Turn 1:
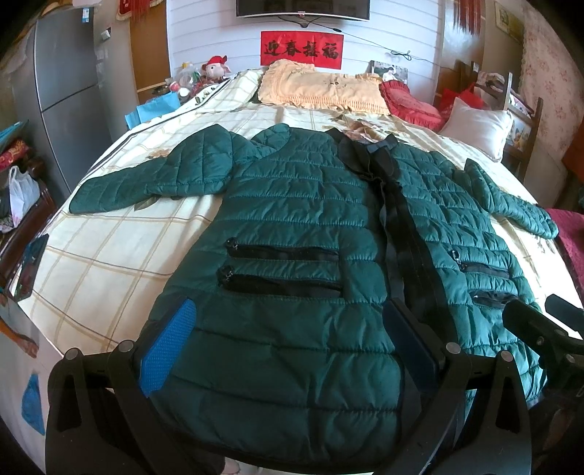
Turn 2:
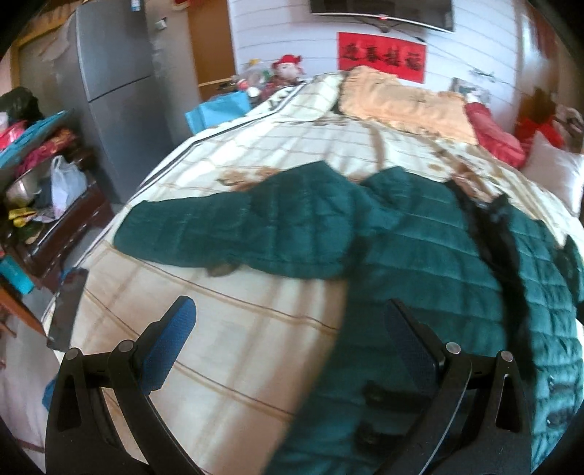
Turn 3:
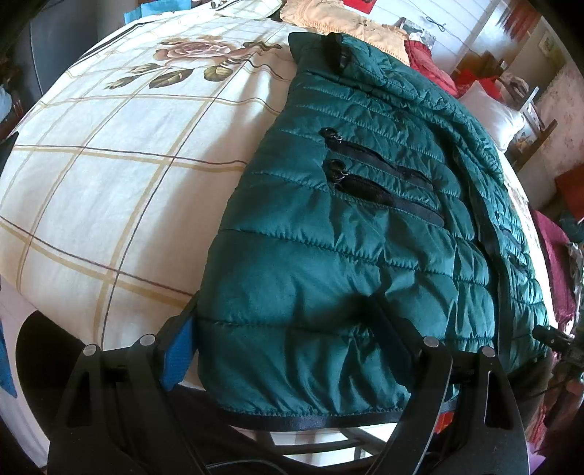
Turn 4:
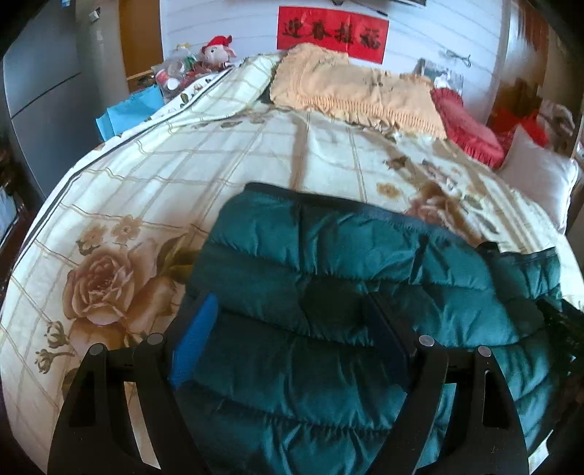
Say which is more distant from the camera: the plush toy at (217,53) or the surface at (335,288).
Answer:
The plush toy at (217,53).
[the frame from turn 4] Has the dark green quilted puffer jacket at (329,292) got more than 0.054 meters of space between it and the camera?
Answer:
Yes.
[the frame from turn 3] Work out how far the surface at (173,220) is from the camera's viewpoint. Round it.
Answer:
Around 0.13 meters.
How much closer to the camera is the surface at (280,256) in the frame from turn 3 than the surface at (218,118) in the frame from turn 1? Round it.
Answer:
0.55 meters.
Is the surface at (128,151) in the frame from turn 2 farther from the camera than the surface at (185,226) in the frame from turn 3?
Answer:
Yes.
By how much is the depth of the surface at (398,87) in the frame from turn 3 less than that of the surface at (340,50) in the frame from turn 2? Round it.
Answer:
0.66 meters.
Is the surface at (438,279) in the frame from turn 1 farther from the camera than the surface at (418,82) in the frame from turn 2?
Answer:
No.
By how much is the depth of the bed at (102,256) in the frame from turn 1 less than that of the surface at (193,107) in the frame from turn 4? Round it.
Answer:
0.32 meters.
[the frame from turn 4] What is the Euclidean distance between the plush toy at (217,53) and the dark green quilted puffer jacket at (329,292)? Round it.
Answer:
Around 1.08 meters.
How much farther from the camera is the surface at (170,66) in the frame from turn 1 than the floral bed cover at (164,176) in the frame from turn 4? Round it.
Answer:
0.68 meters.
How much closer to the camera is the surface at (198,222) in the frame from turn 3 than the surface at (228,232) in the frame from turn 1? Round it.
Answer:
0.10 meters.
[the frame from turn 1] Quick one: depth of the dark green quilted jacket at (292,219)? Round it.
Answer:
Around 0.25 meters.
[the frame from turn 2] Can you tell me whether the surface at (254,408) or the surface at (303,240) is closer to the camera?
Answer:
The surface at (254,408).
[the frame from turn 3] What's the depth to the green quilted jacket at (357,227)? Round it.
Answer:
Around 0.12 meters.
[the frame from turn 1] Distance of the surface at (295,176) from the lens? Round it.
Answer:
Around 0.31 meters.
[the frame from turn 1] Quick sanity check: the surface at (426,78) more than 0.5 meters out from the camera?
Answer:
Yes.
